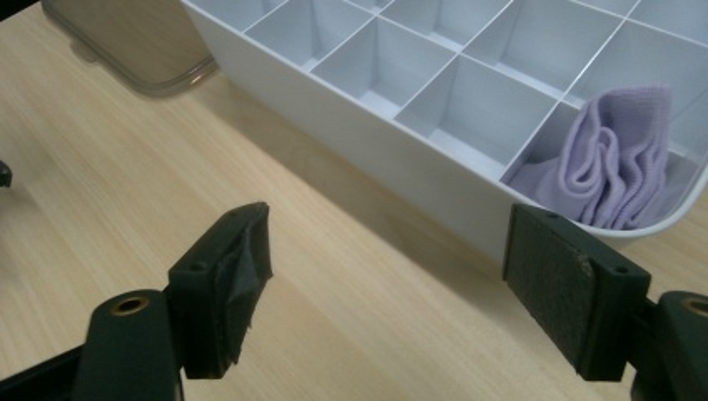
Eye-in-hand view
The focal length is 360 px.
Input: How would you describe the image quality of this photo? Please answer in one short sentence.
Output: The image is somewhat soft and grainy, although the main shapes remain clear.
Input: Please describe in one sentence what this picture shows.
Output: The picture shows two dark gripper fingers above a light wood-grain surface, beside a pale divided container with a folded lilac fabric item in one of its compartments.
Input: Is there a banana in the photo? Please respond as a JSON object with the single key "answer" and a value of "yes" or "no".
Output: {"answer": "no"}
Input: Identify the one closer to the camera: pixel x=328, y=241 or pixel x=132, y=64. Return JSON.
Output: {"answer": "pixel x=328, y=241"}
